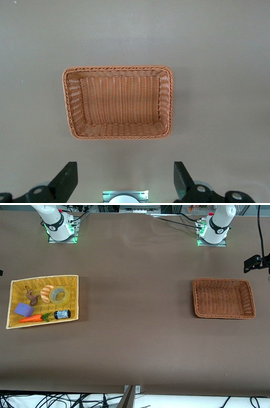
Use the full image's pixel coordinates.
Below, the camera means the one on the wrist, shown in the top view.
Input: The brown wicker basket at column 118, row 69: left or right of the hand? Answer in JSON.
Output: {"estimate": "left"}
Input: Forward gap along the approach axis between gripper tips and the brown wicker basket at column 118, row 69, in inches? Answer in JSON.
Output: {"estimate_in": 13.7}
